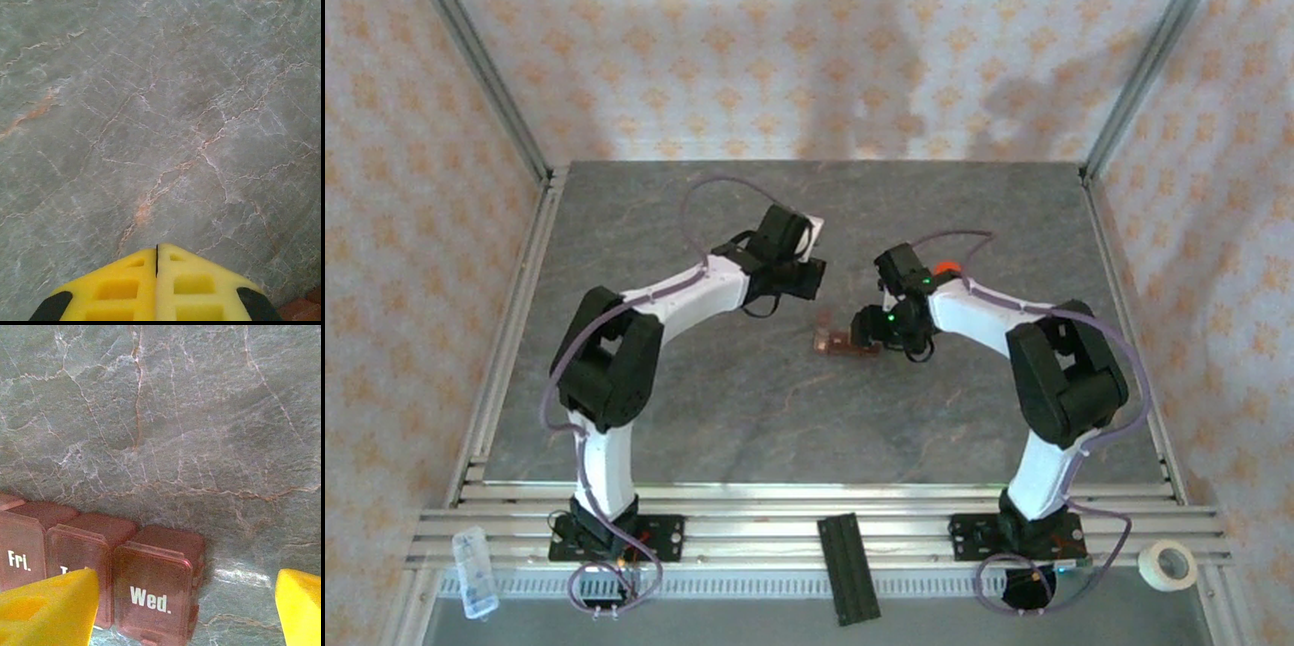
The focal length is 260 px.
**Question:** Determine the left-right offset of the pill organiser at pixel (157, 573) from the fingertips.
**Answer:** 10 millimeters left.

**Question:** From where this photo was taken, how far away is the pill organiser at pixel (157, 573)?
**Answer:** ~86 millimeters.

